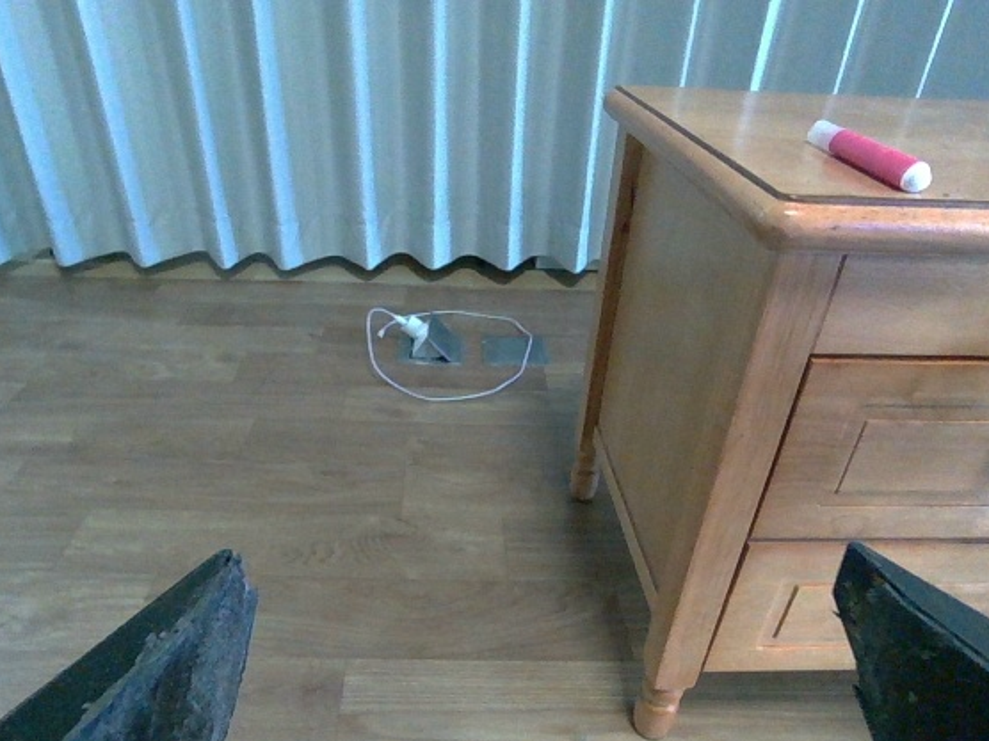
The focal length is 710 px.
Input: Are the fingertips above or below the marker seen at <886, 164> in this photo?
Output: below
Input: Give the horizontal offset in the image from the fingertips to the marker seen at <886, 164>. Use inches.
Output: 8.8 in right
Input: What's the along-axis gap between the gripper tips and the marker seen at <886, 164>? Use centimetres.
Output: 33.4 cm
